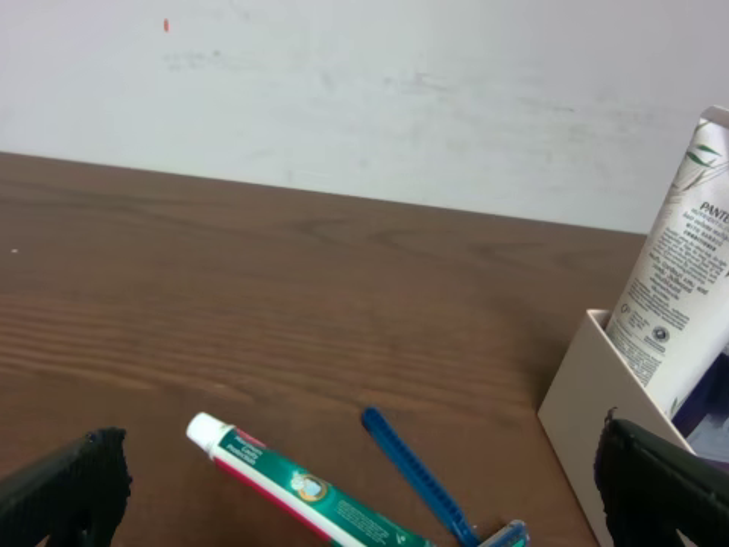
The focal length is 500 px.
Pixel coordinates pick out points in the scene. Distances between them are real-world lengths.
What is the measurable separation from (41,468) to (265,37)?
53.4 cm

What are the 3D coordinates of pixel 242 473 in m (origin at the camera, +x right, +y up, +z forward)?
(-0.066, -0.107, 0.261)

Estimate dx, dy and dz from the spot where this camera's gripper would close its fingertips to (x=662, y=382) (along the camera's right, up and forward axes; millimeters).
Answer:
(156, -22, 159)

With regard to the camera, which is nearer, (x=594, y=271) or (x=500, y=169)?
(x=594, y=271)

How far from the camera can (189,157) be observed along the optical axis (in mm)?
591

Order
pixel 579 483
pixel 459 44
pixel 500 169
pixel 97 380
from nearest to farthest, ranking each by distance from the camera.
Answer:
pixel 579 483 < pixel 97 380 < pixel 459 44 < pixel 500 169

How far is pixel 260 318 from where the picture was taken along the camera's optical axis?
1.287 feet

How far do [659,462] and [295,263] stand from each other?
0.411 m

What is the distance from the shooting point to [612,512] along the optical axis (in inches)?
3.32

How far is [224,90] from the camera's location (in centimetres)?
55.0

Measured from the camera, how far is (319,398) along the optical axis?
0.329 meters

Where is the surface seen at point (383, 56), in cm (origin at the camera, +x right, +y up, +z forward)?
(2.0, 23.4, 53.2)

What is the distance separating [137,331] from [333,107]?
33.5 centimetres

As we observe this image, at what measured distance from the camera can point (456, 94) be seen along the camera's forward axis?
55.4 centimetres

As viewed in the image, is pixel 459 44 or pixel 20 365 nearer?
pixel 20 365

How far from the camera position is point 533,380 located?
1.228 feet

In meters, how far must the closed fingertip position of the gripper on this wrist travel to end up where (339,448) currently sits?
0.216

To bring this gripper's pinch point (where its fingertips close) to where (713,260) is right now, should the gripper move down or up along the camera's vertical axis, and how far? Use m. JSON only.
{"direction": "up", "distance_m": 0.040}

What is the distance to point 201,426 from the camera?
27.7 cm

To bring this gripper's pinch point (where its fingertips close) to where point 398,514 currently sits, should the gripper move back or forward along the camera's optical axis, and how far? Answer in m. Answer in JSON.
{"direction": "forward", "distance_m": 0.172}

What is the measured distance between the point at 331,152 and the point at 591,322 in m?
0.385

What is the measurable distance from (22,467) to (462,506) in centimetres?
24.5

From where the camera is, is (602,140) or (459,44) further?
(602,140)

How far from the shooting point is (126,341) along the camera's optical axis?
0.349 metres

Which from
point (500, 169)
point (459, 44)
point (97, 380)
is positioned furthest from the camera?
point (500, 169)

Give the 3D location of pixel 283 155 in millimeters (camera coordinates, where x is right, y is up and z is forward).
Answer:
(-98, 141, 591)
